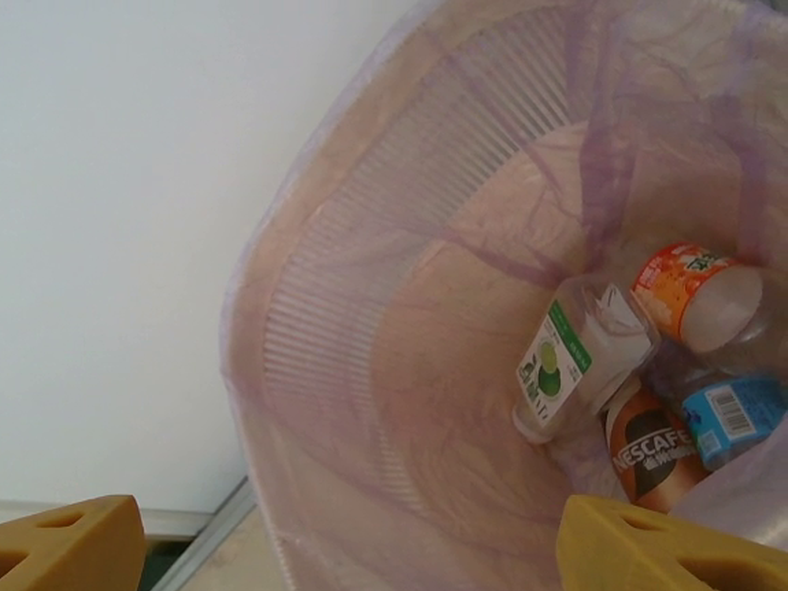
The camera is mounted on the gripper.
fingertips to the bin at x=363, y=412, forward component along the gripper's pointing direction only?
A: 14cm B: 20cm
B
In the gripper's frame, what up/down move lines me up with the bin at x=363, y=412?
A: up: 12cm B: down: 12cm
B
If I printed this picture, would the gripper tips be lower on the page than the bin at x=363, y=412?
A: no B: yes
B
